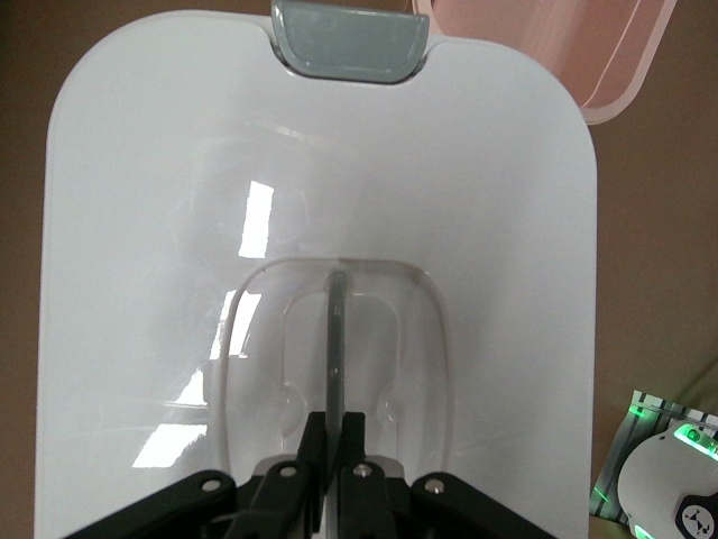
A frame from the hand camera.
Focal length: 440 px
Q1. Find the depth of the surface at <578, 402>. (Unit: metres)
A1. 0.200

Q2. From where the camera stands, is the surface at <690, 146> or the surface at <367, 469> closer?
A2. surface at <367, 469>

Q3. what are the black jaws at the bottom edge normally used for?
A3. gripping and picking things up

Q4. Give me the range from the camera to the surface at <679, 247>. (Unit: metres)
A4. 0.601

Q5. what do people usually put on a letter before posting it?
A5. a stamp

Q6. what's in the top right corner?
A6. part of a pink plastic container

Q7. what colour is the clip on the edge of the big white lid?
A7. the clip is grey.

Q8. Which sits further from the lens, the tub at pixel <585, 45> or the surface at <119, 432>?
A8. tub at pixel <585, 45>

